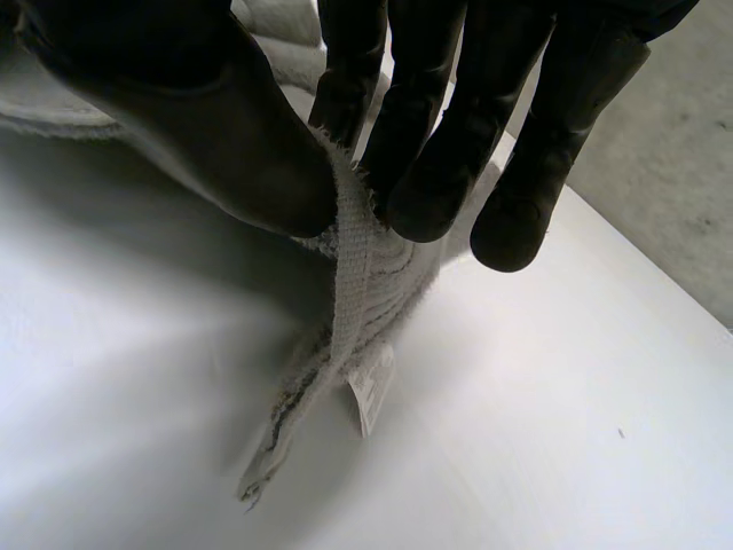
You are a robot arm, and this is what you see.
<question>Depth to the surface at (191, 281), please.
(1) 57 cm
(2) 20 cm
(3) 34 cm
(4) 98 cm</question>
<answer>(2) 20 cm</answer>
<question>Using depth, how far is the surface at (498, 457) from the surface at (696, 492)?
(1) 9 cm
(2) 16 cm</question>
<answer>(2) 16 cm</answer>
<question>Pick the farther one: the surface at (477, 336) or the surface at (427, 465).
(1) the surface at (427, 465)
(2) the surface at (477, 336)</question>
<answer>(2) the surface at (477, 336)</answer>
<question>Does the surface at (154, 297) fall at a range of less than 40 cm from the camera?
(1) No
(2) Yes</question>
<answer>(2) Yes</answer>
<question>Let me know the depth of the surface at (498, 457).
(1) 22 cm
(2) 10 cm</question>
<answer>(1) 22 cm</answer>
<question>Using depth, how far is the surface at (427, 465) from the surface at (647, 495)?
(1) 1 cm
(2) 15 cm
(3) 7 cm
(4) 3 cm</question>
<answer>(2) 15 cm</answer>
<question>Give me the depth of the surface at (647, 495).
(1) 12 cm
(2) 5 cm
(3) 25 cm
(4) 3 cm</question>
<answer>(3) 25 cm</answer>
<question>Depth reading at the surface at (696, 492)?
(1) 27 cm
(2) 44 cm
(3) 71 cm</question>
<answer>(1) 27 cm</answer>
